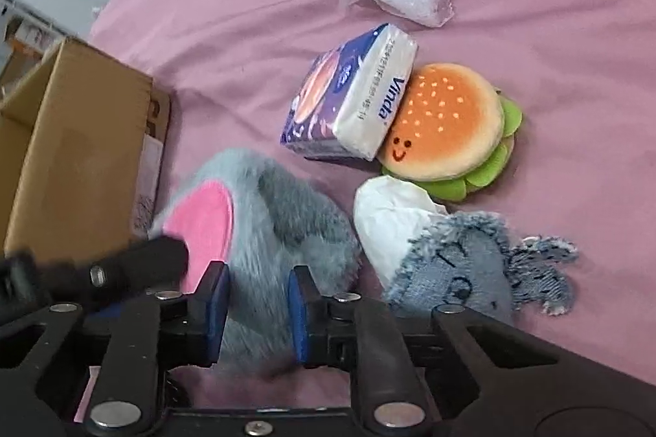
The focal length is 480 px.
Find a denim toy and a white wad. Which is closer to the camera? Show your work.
Denim toy: pixel (478, 269), depth ≈ 11.9 cm
White wad: pixel (394, 223), depth ≈ 14.4 cm
Compare the depths: 11.9 < 14.4
Answer: denim toy
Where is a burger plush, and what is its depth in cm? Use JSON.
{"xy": [449, 134], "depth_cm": 15.5}
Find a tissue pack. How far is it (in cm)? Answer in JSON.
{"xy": [348, 101], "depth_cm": 16.8}
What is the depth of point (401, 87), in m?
0.17
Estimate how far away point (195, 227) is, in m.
0.17
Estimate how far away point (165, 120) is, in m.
0.34
